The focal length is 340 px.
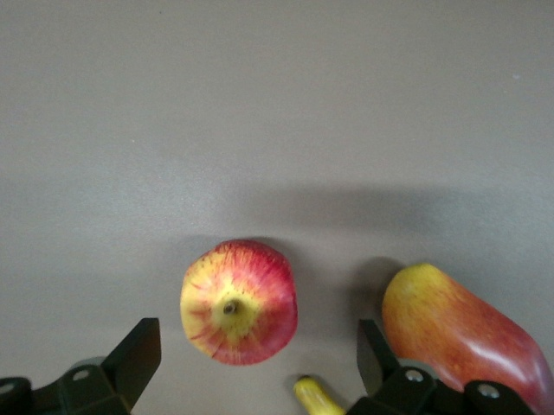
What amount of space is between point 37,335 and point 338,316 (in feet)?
0.718

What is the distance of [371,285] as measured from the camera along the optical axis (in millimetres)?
239

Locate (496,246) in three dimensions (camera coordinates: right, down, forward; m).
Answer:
(0.154, 0.025, 0.237)

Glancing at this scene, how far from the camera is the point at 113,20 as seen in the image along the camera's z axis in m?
0.240

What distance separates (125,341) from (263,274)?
0.077 meters

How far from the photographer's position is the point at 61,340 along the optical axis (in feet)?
0.796

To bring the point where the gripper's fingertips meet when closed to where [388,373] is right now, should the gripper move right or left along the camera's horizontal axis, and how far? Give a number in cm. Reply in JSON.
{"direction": "right", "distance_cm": 4.7}

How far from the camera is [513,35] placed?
236 mm

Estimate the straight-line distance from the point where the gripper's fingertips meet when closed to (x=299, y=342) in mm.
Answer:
86

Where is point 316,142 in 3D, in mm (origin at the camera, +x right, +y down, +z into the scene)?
(26, -49, 239)

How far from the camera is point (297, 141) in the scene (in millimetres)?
239

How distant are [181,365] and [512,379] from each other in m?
0.209

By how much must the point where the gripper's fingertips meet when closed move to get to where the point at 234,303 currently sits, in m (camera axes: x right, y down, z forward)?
(-0.014, -0.013, 0.017)

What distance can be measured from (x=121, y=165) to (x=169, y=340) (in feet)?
0.430

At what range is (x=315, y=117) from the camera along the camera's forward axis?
0.782 ft

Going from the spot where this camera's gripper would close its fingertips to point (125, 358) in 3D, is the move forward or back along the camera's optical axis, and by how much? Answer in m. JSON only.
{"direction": "back", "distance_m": 0.047}

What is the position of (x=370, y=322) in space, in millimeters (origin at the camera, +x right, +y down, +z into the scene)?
(39, 48, 146)

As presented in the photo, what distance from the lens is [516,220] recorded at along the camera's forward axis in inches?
9.31

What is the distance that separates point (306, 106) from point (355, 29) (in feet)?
0.213

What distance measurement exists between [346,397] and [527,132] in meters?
0.229

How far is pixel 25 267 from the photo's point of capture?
0.242 meters

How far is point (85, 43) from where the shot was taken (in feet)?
0.790
